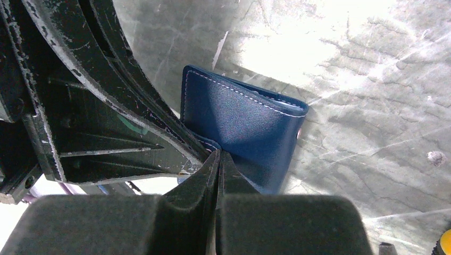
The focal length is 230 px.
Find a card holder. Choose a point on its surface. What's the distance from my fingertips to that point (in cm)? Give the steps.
Where the fingertips would meet: at (220, 155), depth ≈ 14.9 cm
Card holder: at (243, 116), depth ≈ 12.9 cm
Forward = object depth - fingertip depth = 12.9 - 14.9 = -2.0 cm
Right of the fingertips ≈ 1.3 cm
Down from the fingertips ≈ -2.4 cm
Distance = sqrt(forward^2 + right^2 + down^2) = sqrt((-2.0)^2 + 1.3^2 + (-2.4)^2) = 3.4 cm
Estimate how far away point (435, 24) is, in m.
0.083
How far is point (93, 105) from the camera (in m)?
0.110
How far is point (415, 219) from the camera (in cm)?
11.8
